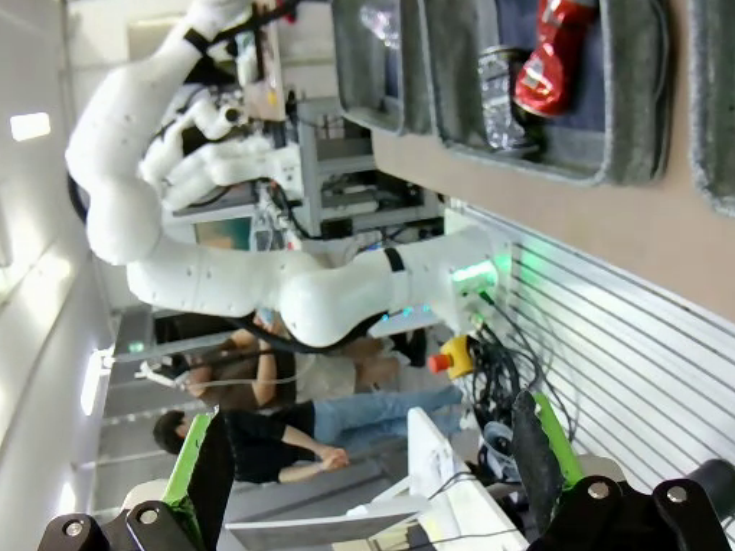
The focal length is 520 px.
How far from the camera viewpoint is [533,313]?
2.823 ft

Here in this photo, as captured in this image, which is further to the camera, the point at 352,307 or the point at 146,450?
the point at 146,450

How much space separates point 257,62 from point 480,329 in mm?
1881

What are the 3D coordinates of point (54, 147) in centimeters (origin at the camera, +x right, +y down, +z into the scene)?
(-279.5, -114.9, 404.9)

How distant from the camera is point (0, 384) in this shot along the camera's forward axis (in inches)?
94.98

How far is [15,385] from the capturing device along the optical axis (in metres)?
2.600

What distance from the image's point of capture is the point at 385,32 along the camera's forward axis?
2.433ft

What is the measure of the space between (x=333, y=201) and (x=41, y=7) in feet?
12.407

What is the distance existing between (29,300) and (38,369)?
47.8cm

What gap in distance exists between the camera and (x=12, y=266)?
113.49 inches

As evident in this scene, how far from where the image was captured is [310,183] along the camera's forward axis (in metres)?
2.329

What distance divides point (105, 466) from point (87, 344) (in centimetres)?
117.3

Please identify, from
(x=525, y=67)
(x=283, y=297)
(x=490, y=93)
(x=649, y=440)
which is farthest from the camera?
(x=283, y=297)

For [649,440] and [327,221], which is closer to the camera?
[649,440]

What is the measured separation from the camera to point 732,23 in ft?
0.860

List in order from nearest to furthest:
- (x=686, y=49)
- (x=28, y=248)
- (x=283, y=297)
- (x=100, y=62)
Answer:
(x=686, y=49), (x=283, y=297), (x=28, y=248), (x=100, y=62)

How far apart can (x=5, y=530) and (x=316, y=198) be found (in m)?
2.360

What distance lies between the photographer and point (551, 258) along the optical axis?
78.8 centimetres

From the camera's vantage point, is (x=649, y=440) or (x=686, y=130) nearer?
(x=686, y=130)

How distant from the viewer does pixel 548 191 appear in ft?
1.804

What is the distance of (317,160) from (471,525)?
174.5 cm

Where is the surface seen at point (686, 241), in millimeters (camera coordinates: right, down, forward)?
(262, -28, 378)

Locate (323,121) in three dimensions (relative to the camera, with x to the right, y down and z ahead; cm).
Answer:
(-20.1, -70.9, 236.6)
